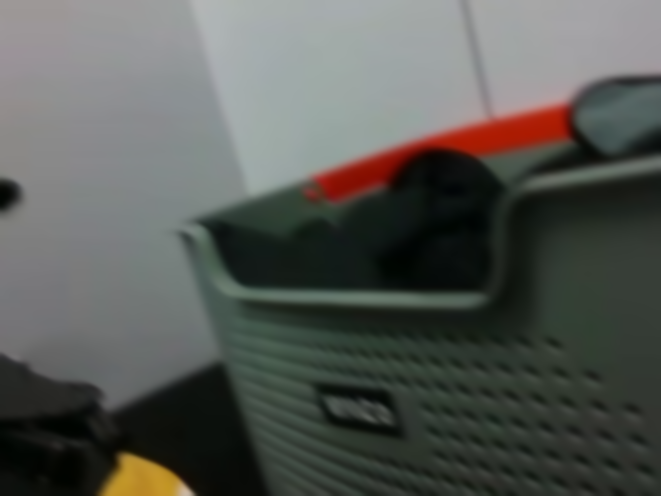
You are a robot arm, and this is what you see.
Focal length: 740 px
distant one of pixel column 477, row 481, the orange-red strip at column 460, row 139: orange-red strip at column 460, row 139
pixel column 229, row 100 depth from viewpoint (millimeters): 815
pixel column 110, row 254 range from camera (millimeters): 746
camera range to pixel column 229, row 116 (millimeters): 828
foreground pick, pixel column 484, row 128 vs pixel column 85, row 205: pixel column 484, row 128
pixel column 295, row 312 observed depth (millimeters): 335
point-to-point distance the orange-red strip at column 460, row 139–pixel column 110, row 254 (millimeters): 381
